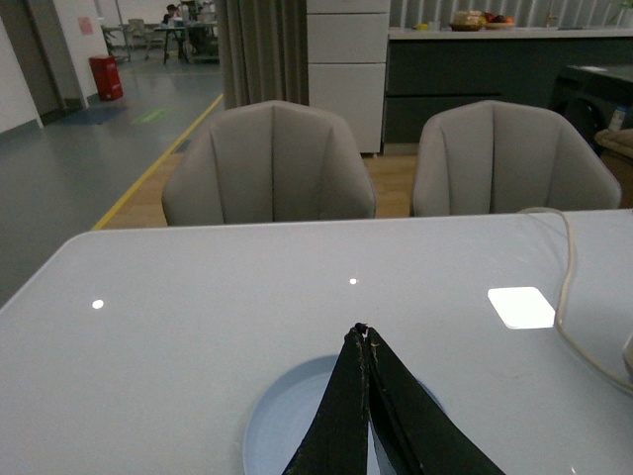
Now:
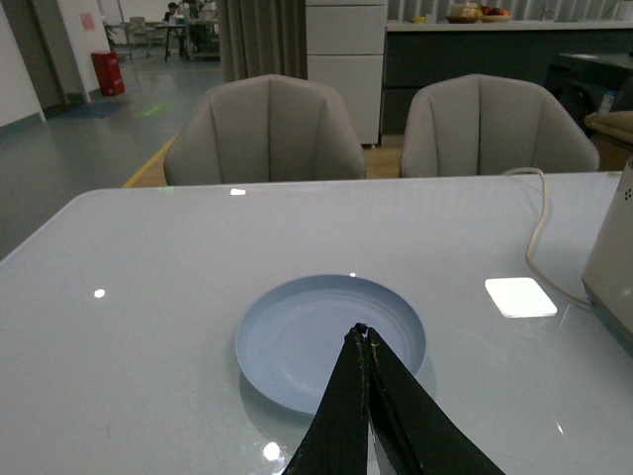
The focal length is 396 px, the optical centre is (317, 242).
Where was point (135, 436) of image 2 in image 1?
out of view
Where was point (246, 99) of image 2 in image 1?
[249, 128]
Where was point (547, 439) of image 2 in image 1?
out of view
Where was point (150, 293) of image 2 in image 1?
[147, 369]
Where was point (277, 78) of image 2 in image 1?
[281, 105]
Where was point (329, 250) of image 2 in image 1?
[341, 312]
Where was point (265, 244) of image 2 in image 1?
[271, 304]
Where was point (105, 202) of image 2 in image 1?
[99, 246]
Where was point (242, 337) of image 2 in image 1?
[250, 441]
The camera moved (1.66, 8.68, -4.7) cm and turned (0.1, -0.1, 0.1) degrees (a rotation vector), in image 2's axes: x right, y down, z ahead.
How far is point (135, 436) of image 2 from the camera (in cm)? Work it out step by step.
In image 1: out of view, so can't triangulate
Estimated depth ≈ 34.9 cm
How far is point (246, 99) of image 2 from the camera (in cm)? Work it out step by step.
In image 1: (249, 128)
Lens distortion: small
Corrected for the turn = (249, 128) rotated by (-0.1, 0.1, -0.1) degrees = (250, 129)
Shift in y = 129 - 99 = 30 px
Pixels from centre = 129 - 242 = -113 px
Depth = (focal length * move down - pixels from centre * move ahead) / shift = (396 * 8.68 - (-113) * (-4.7)) / 30 = (3437.28 - 531.1) / 30 = 2906.18 / 30 = 96.9 cm
